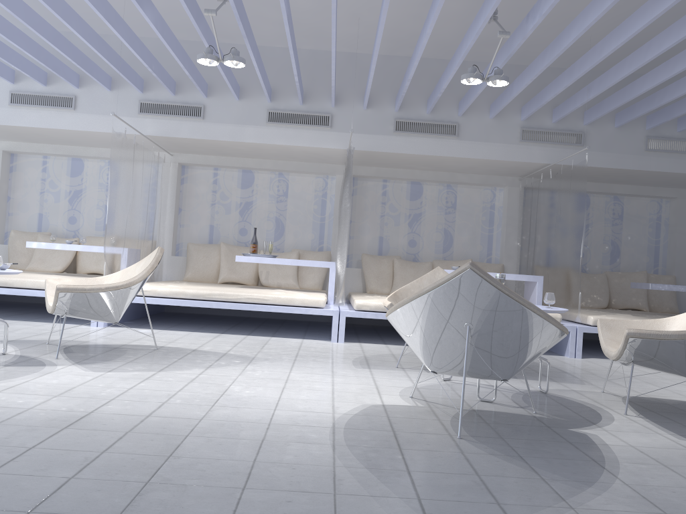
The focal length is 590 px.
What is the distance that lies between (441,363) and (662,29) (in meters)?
4.45

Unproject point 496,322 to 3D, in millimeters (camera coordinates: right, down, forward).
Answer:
(683, 290, 2638)

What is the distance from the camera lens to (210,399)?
2.93 metres

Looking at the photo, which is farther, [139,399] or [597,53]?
[597,53]

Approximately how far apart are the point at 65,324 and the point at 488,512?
481 centimetres

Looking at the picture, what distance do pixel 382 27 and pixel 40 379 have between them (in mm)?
3205

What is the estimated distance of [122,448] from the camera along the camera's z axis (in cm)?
210

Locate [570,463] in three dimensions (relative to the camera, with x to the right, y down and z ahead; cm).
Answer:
(87, 79, 228)

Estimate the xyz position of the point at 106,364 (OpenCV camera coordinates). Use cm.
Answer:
(-146, 66, 366)

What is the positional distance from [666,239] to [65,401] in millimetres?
7559

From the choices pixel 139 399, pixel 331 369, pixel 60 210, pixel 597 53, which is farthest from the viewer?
pixel 60 210

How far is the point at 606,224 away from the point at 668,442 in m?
5.61

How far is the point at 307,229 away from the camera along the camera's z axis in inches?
304

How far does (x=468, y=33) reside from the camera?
458cm

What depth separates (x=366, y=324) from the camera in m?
7.47

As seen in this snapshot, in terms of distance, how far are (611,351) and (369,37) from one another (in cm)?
405

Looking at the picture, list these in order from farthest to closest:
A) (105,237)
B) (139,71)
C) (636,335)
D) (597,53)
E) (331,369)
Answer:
(139,71), (105,237), (597,53), (331,369), (636,335)

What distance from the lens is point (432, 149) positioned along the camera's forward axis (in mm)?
6555

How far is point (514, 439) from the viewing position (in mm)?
2567

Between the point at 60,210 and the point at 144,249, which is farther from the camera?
the point at 60,210

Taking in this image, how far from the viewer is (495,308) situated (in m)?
2.60

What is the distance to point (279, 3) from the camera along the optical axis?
546cm

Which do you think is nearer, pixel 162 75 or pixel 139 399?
pixel 139 399
